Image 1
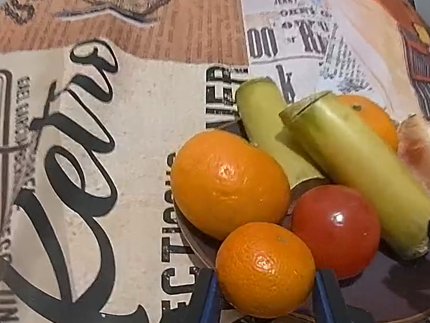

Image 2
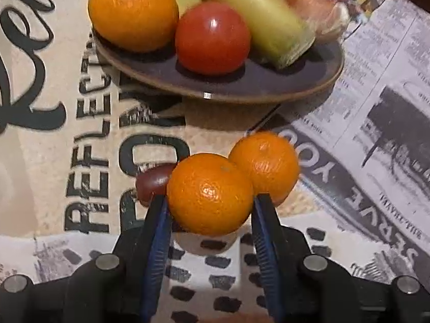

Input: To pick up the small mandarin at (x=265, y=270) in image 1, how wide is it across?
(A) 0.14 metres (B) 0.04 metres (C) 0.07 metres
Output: B
